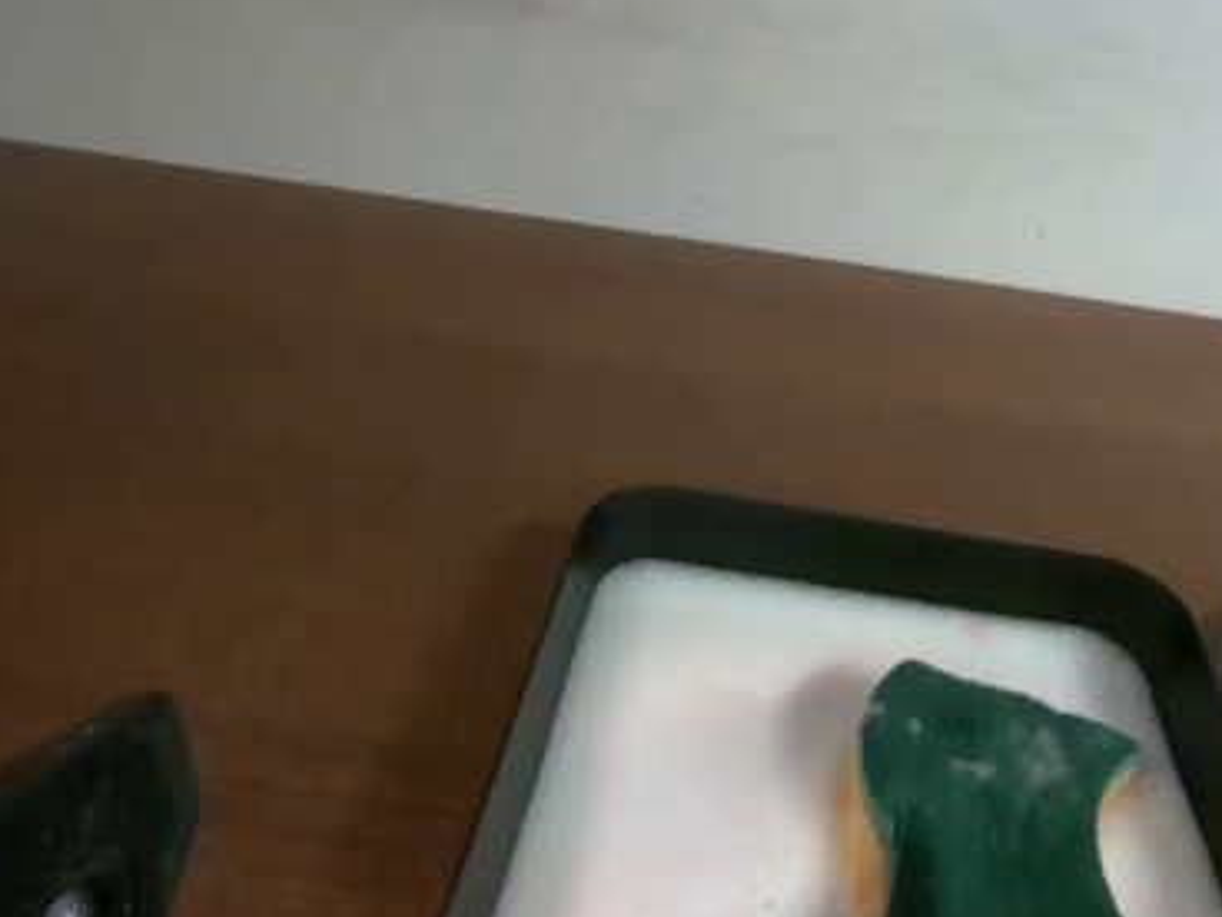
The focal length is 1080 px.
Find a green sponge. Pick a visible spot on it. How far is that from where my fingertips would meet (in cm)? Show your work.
Where the fingertips would meet: pixel (725, 743), depth ≈ 9.5 cm
Green sponge: pixel (984, 775), depth ≈ 26.5 cm
Forward = object depth - fingertip depth = 26.5 - 9.5 = 17.0 cm
Right of the fingertips ≈ 6.2 cm
Down from the fingertips ≈ 6.8 cm
Total distance = sqrt(forward^2 + right^2 + down^2) = sqrt(17.0^2 + 6.2^2 + 6.8^2) = 19.3 cm
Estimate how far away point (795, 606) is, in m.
0.342
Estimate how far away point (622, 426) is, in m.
0.434
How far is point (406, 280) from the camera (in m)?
0.520
